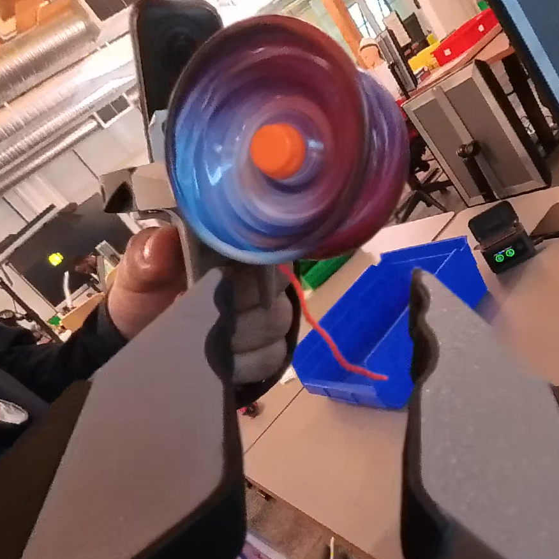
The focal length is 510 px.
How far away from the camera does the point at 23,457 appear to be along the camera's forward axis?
7.9 cm

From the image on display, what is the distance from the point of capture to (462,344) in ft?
0.326

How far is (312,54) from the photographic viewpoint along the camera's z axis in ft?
0.397

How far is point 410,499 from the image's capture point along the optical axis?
0.070 m

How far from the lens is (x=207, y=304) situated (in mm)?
118

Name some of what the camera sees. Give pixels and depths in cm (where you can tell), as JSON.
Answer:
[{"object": "purple-blue yoyo", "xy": [281, 140], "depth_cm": 12.7}, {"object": "blue bin", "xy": [363, 345]}, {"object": "loose red string", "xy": [327, 339]}]

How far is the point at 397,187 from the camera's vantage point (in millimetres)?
132
